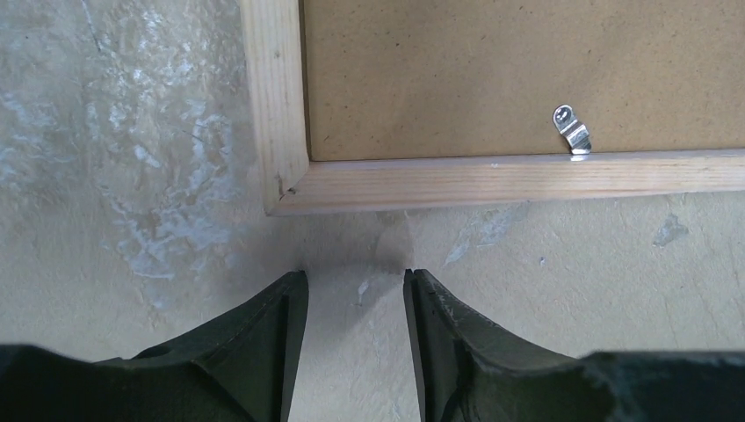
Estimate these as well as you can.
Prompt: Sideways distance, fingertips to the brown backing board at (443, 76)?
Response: 2.9 centimeters to the right.

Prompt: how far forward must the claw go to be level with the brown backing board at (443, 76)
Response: Roughly 3.5 centimeters.

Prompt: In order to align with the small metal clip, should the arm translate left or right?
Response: Right.

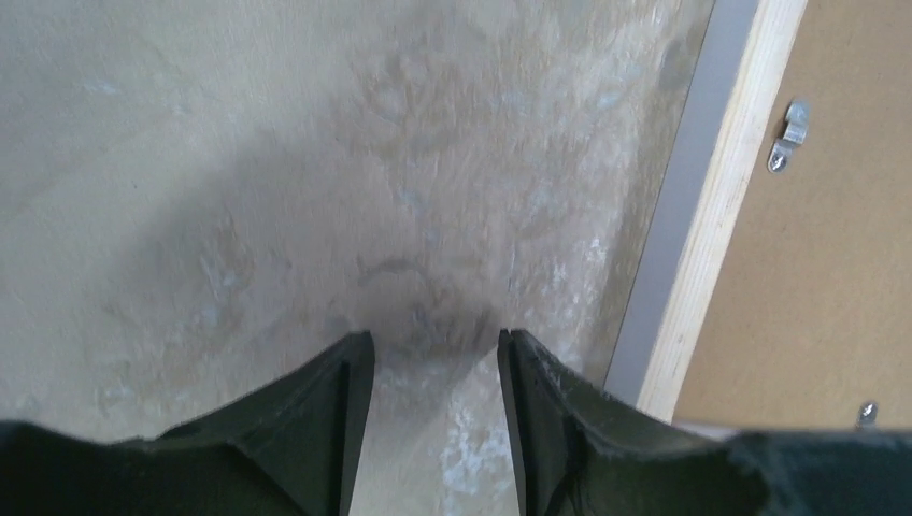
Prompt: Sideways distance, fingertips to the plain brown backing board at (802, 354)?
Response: 14.2 centimeters to the right.

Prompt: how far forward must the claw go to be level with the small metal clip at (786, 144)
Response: Roughly 5.6 centimeters.

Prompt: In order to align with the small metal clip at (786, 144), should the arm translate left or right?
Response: Right.

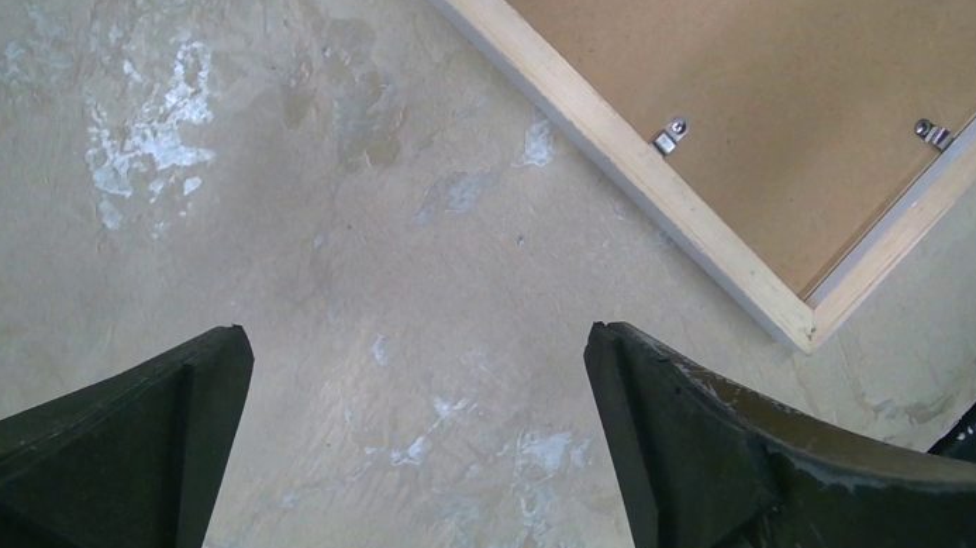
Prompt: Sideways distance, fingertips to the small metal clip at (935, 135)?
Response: 21.3 centimeters to the right.

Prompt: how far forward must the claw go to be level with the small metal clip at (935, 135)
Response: Roughly 12.1 centimeters.

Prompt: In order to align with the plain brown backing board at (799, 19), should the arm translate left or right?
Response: Right.

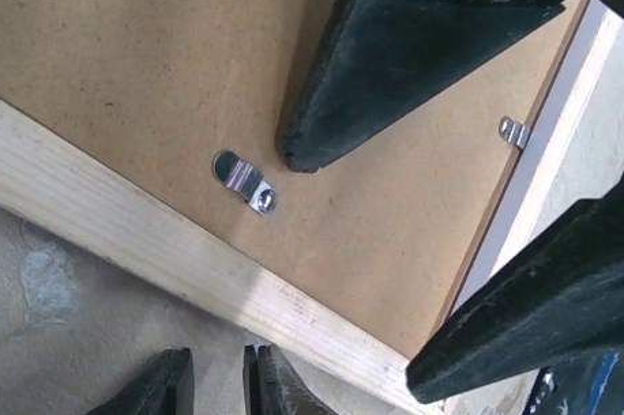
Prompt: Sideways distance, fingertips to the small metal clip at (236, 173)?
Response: 0.4 centimeters to the right.

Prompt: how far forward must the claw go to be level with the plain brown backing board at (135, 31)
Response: Roughly 3.2 centimeters.

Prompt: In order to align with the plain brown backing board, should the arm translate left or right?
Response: Left.

